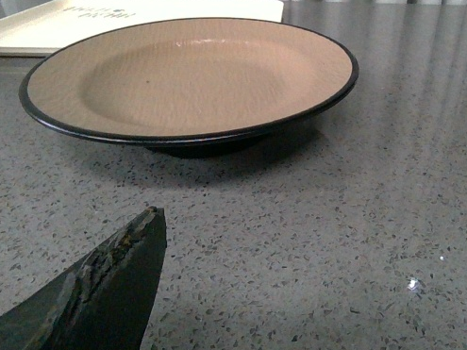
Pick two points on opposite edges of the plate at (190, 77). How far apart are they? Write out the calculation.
Physical span ≈ 20.4 cm
Edges: (20, 87), (353, 87)
Span in pixels = 353 − 20 = 333 px
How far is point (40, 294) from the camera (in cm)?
6.7
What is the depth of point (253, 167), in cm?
24.0
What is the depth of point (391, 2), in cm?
69.8
